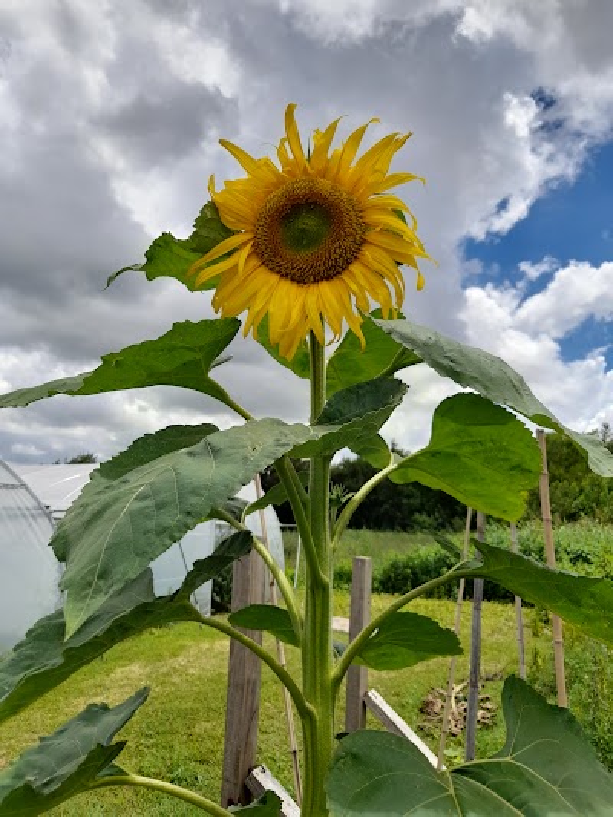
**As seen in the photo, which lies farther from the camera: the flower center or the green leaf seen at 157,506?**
flower center

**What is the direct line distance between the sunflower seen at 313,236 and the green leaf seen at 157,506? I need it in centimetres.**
46

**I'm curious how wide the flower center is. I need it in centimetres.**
13

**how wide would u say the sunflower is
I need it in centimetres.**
30

